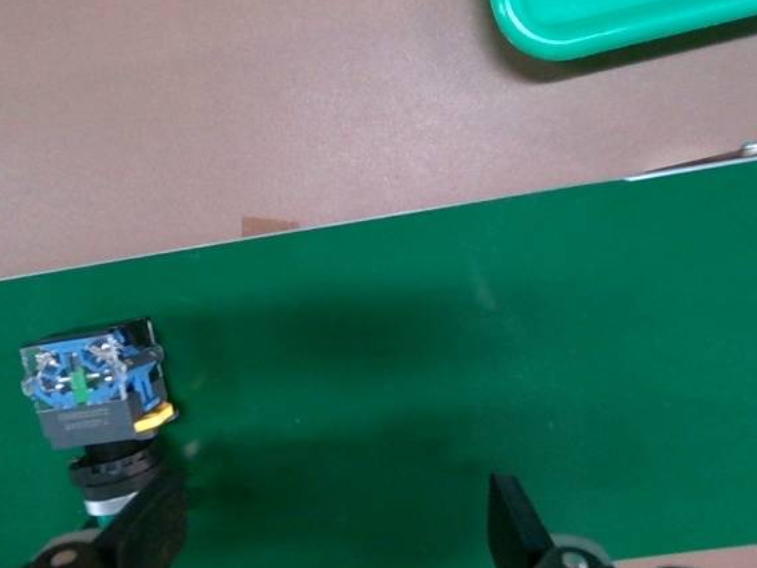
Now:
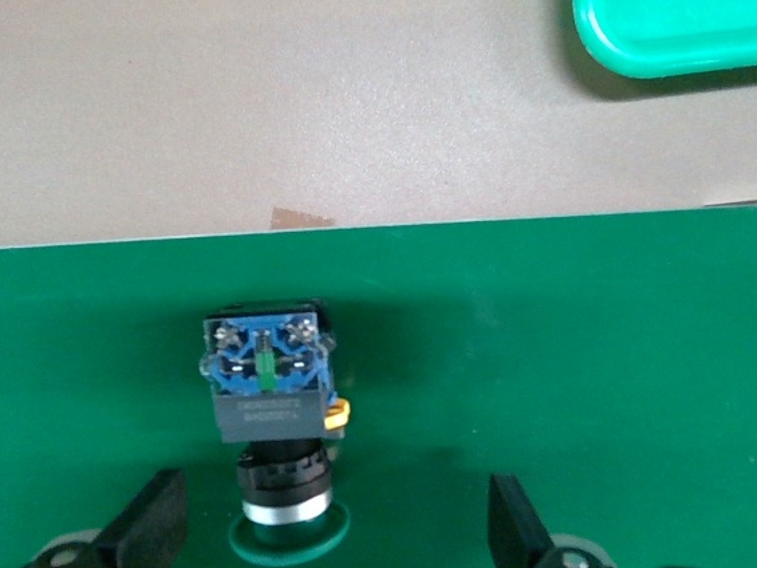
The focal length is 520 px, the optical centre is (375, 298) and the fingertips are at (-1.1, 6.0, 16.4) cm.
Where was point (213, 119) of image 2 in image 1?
[179, 142]
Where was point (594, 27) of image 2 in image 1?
[511, 18]
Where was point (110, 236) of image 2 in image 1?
[100, 258]
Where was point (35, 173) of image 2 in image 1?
[29, 209]
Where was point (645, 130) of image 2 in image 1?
[580, 107]
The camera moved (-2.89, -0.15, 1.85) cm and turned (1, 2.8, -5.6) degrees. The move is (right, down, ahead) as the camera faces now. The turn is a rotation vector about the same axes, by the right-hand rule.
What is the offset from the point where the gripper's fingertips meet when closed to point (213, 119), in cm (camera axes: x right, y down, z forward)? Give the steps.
In image 1: (179, 142)
Lens distortion: small
Without the rotation = (179, 142) rotated by (-1, -2.8, 5.6) degrees = (167, 129)
Parallax in x = 167 - 213 = -46 px
Pixels from centre = 167 - 375 = -208 px
Depth = (focal length * move right - pixels from centre * move ahead) / parallax = (520 * (-2.89) - (-208) * 1.85) / (-46) = (-1502.8 - (-384.8)) / (-46) = -1118 / (-46) = 24.3 cm
Right of the camera = (x - centre x) * depth / focal length = (213 - 375) * 24.3 / 520 = -7.6 cm
Down from the camera = (y - centre y) * depth / focal length = (119 - 298) * 24.3 / 520 = -8.4 cm
Offset = (right, down, depth) - fingertips = (-7.6, -8.4, 24.3) - (-1.1, 6.0, 16.4) = (-6.5, -14.4, 7.9) cm
Would closing now pinch that exact spot? no
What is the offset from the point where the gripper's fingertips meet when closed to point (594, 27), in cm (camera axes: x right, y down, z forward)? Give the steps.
In image 1: (511, 18)
Lens distortion: small
Without the rotation = (511, 18) rotated by (-1, -2.8, 5.6) degrees = (509, 46)
Parallax in x = 509 - 594 = -85 px
Pixels from centre = 509 - 375 = 134 px
Depth = (focal length * move right - pixels from centre * move ahead) / parallax = (520 * (-2.89) - 134 * 1.85) / (-85) = (-1502.8 - 247.9) / (-85) = -1750.7 / (-85) = 20.6 cm
Right of the camera ~ 8.7 cm
Down from the camera ~ -10.9 cm
Offset = (right, down, depth) - fingertips = (8.7, -10.9, 20.6) - (-1.1, 6.0, 16.4) = (9.8, -16.9, 4.2) cm
Would closing now pinch that exact spot? no
